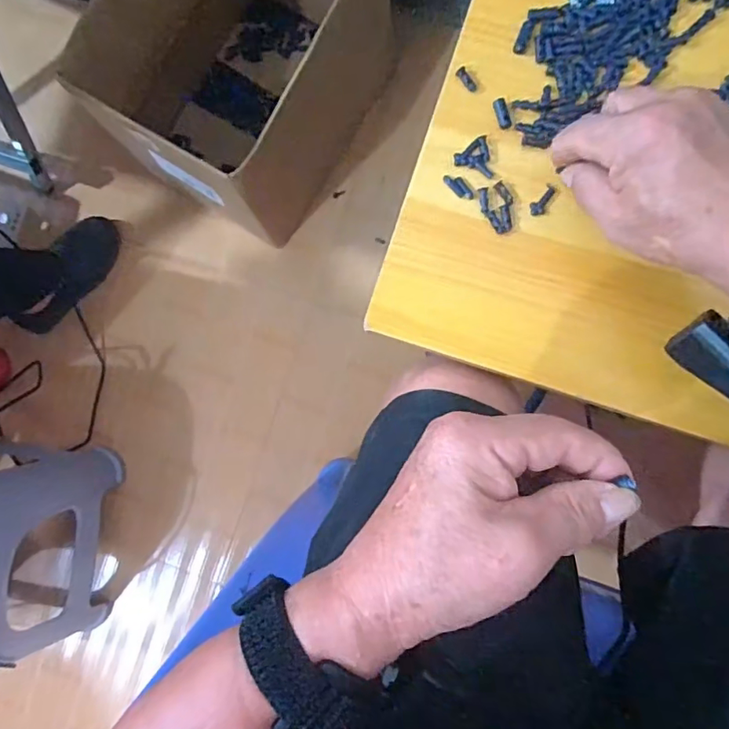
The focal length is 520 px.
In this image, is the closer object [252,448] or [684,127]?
[684,127]

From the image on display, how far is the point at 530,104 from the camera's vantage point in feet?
1.19

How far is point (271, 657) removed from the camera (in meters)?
0.19

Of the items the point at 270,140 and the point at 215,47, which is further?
the point at 215,47

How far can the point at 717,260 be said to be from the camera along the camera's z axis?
27.2cm

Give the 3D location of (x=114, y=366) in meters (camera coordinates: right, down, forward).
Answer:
(-0.440, 0.004, 0.900)

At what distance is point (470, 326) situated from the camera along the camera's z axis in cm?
36.1

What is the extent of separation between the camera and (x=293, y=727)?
0.18 meters

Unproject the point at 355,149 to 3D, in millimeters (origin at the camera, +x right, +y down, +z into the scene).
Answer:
(-17, -336, 850)

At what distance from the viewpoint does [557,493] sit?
8.23 inches

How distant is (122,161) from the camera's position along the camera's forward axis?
0.96 metres

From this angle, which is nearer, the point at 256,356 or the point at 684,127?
the point at 684,127

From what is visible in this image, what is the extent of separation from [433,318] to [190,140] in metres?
0.74

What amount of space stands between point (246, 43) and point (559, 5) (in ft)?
2.20

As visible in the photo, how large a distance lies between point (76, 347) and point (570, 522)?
0.95 m

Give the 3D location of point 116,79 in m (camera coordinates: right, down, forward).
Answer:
(-0.366, -0.417, 0.779)

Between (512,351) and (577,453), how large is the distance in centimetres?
15.2

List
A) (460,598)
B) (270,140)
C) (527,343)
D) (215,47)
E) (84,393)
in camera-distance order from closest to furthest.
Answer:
(460,598) < (527,343) < (270,140) < (215,47) < (84,393)

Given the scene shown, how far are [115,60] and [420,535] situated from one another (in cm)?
85.0

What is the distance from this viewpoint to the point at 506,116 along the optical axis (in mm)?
361

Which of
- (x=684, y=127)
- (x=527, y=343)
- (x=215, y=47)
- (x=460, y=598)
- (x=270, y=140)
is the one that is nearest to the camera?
(x=460, y=598)

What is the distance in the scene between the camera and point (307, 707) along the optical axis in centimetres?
18.5

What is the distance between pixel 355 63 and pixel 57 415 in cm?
76.9
